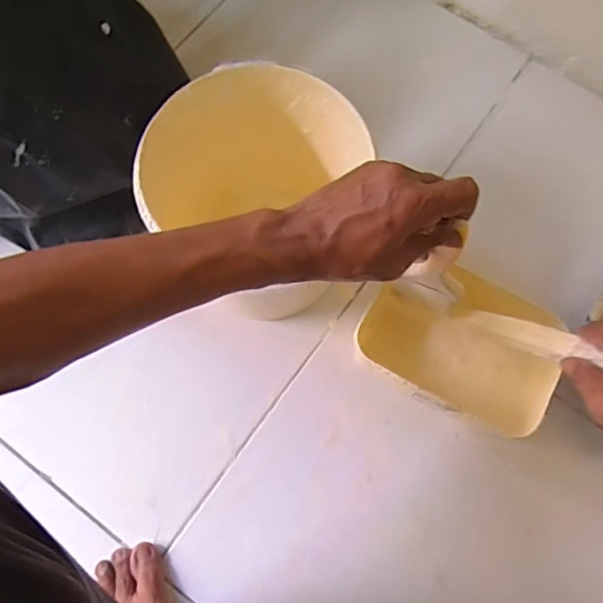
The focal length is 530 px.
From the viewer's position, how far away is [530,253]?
65.6cm

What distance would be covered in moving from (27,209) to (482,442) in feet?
1.754

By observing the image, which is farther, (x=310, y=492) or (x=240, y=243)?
(x=310, y=492)

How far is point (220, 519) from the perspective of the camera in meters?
0.557

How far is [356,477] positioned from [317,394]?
9.7 cm

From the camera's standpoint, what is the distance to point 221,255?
311 mm

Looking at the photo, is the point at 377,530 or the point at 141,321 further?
the point at 377,530

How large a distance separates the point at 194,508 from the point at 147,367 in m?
0.160

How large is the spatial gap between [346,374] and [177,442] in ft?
0.656

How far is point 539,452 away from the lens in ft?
1.901

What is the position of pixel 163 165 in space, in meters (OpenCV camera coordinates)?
(-0.130, -0.127, 0.497)

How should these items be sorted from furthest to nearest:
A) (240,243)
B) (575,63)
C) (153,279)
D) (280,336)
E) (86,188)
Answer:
(575,63), (280,336), (86,188), (240,243), (153,279)

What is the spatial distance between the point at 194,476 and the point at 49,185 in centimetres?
33.1

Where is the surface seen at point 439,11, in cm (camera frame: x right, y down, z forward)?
(19.8, -41.6, 75.9)

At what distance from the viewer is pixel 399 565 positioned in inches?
21.59

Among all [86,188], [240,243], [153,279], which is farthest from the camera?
[86,188]

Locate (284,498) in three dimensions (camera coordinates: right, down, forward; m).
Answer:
(-0.018, 0.209, 0.563)

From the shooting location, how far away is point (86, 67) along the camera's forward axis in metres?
0.478

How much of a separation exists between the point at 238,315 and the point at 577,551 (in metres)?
0.442

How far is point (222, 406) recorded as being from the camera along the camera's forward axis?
58.7 centimetres

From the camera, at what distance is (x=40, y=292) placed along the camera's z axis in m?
0.249

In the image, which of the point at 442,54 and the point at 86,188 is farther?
the point at 442,54

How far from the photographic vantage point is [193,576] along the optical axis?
21.15 inches
